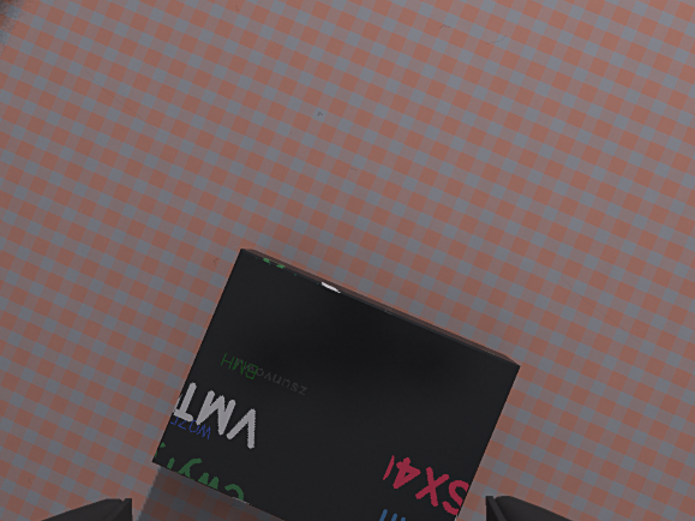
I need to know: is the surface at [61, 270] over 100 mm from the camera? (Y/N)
Y
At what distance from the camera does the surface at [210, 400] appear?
around 191 mm
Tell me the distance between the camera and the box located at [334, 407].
around 189 mm
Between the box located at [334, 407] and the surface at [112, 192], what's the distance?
around 116 mm
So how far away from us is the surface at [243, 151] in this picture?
around 214 mm
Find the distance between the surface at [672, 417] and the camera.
around 208 mm
